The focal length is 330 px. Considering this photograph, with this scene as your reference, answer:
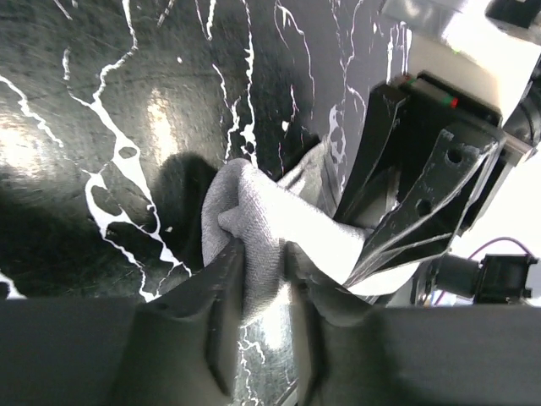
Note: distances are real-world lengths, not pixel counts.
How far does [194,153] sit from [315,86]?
10.3cm

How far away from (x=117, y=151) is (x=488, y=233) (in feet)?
2.802

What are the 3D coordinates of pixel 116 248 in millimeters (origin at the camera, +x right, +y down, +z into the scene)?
(-60, 16, 127)

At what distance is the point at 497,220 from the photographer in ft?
2.420

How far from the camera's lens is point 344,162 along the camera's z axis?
0.847 feet

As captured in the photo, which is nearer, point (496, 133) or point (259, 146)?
point (496, 133)

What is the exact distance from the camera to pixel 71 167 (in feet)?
0.359

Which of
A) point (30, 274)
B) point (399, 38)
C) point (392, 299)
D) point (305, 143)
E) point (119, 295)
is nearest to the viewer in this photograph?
point (30, 274)

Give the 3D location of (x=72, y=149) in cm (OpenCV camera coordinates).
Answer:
(-6.6, -1.9, 10.9)

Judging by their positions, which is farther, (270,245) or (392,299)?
(392,299)

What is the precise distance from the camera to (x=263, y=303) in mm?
146

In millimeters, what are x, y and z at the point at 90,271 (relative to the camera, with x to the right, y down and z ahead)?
(-67, 24, 120)

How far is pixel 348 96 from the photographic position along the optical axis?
24.5 centimetres

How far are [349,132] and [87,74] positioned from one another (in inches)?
7.55

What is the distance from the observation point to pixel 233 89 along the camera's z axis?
0.520 feet

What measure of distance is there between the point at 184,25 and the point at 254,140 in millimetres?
63

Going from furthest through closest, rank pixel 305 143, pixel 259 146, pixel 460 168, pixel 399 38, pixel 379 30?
pixel 399 38, pixel 379 30, pixel 305 143, pixel 259 146, pixel 460 168

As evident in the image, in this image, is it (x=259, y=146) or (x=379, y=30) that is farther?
(x=379, y=30)

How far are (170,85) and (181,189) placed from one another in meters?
0.044

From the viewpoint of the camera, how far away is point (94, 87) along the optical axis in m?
0.111

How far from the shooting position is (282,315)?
22.7 cm

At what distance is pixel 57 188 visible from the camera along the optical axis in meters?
0.107
